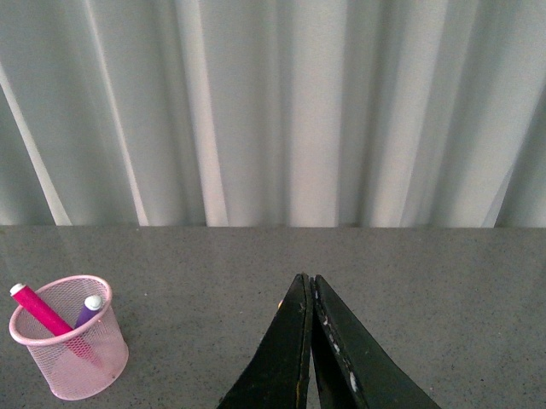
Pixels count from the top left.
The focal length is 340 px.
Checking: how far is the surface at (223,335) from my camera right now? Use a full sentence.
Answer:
The camera is separated from the surface at (223,335) by 42.0 centimetres.
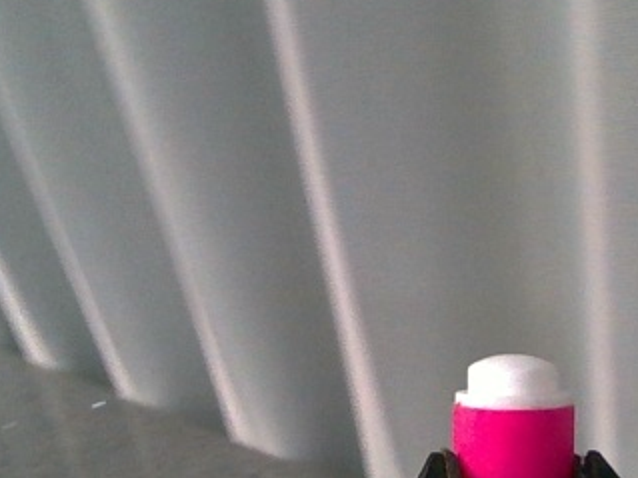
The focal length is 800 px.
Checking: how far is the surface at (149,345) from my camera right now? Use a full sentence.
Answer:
The camera is separated from the surface at (149,345) by 67.0 centimetres.
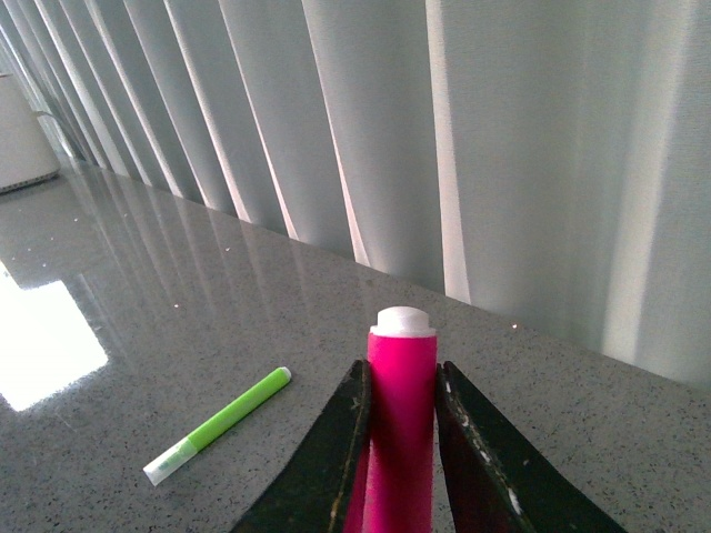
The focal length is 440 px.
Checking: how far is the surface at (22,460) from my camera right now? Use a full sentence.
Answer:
The camera is separated from the surface at (22,460) by 36.6 centimetres.
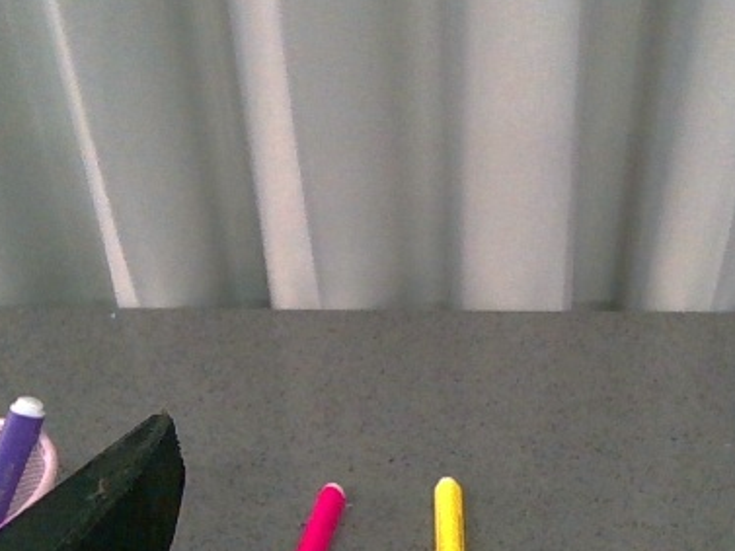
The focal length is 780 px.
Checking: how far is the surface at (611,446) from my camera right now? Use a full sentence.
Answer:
The camera is separated from the surface at (611,446) by 49.1 centimetres.
